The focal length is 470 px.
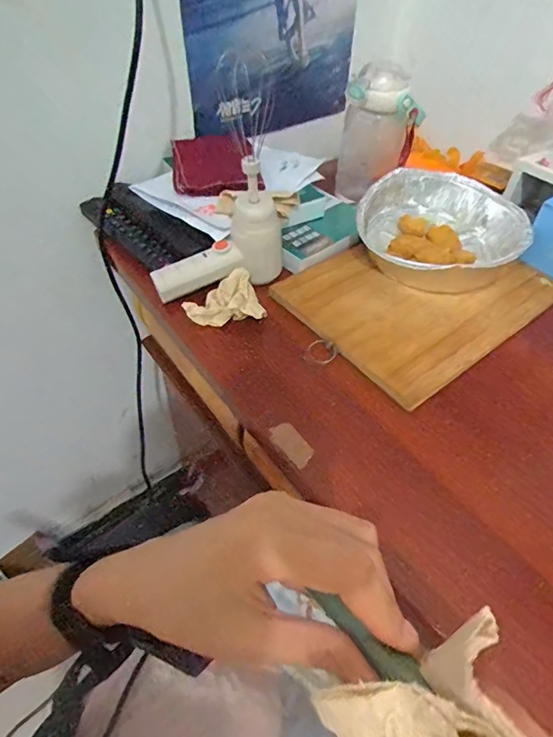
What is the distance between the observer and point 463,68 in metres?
0.65

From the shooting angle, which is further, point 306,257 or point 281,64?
point 281,64

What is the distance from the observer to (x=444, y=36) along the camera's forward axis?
2.098ft

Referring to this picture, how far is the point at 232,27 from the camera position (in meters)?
0.58

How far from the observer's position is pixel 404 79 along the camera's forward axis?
553mm

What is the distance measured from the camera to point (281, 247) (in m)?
0.52

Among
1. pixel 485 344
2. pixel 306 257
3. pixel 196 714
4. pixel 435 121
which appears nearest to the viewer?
pixel 196 714

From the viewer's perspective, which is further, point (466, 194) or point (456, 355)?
point (466, 194)

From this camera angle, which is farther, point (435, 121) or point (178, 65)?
point (435, 121)

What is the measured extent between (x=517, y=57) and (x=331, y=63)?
0.26 meters

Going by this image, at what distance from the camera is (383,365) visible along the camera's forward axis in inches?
17.31

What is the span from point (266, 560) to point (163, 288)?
367 millimetres

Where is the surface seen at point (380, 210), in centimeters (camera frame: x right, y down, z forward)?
(13.1, -20.0, 58.8)

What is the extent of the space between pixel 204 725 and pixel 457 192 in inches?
24.94

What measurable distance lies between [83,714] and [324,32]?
0.84 metres

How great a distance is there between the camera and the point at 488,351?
0.46m

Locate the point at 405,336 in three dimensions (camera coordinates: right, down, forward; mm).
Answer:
(128, -32, 462)

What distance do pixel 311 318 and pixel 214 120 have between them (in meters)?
0.35

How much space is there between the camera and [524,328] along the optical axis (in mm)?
495

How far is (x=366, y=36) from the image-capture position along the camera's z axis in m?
0.66

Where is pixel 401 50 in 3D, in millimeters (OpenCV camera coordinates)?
(178, -452, 660)

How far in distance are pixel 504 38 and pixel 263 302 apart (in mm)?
502

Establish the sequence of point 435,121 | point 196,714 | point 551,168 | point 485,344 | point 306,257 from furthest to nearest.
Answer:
point 435,121 > point 551,168 > point 306,257 > point 485,344 > point 196,714
